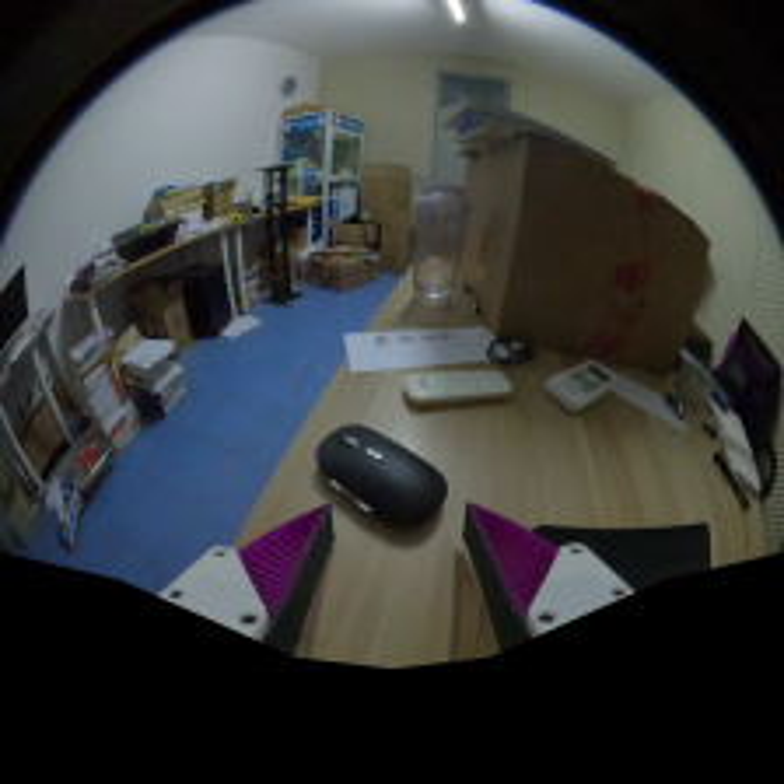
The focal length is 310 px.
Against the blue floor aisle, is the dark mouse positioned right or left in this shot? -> Right
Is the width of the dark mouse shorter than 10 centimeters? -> Yes
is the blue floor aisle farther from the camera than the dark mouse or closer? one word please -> Farther
